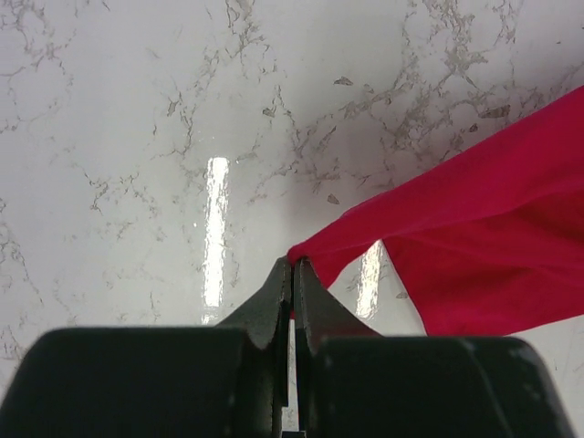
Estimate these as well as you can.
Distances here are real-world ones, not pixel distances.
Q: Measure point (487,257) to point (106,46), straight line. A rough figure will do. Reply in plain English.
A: Measured in 3D, the distance from point (487,257) to point (106,46) is 34 cm.
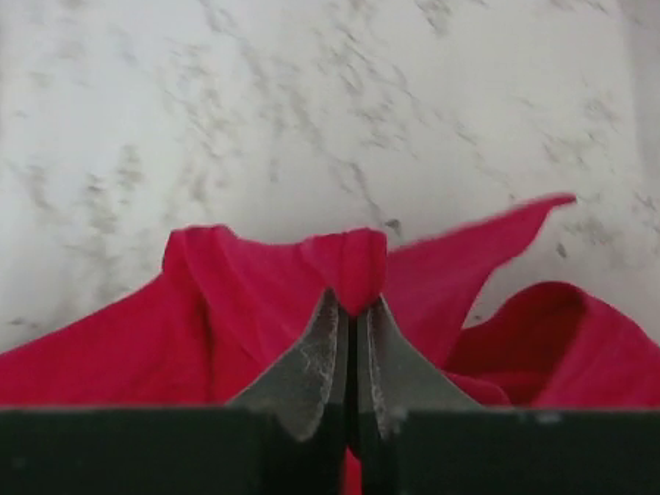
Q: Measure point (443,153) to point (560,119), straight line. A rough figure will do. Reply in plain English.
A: Measured in 3D, the distance from point (443,153) to point (560,119) is 10 cm.
